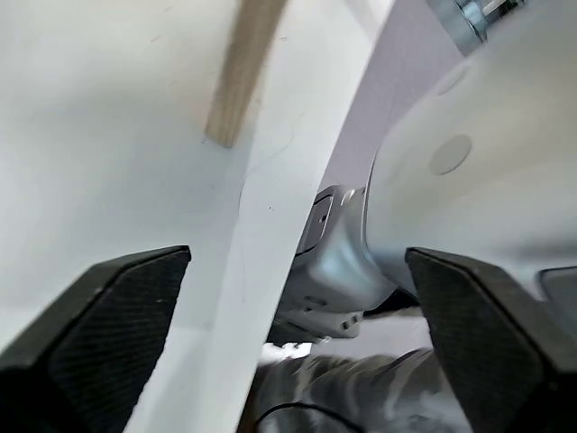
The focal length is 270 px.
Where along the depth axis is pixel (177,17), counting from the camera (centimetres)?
19.1 cm.
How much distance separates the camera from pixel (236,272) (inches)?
6.2 in.
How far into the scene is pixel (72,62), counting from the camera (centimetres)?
14.2 cm.
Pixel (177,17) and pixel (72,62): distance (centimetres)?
8.6 cm.
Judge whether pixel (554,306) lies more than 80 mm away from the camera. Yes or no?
Yes.
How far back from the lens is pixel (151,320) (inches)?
3.0 in.
